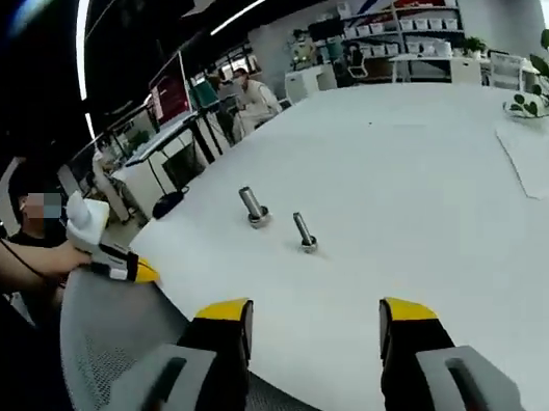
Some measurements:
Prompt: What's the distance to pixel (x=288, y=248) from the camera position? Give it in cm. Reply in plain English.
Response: The range from the camera to pixel (x=288, y=248) is 29.5 cm.

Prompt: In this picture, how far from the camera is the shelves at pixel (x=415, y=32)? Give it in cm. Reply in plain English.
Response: The shelves at pixel (x=415, y=32) is at a depth of 226.4 cm.

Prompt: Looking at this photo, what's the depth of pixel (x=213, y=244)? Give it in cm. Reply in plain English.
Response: Pixel (x=213, y=244) appears at a camera distance of 37.0 cm.

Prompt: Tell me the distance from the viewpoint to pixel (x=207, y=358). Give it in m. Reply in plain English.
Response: In this image, the depth of pixel (x=207, y=358) is roughly 0.060 m.

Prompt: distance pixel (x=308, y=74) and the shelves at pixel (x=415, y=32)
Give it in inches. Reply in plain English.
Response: Pixel (x=308, y=74) and the shelves at pixel (x=415, y=32) sit about 83.9 in from each other.

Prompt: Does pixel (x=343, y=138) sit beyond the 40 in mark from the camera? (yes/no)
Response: no

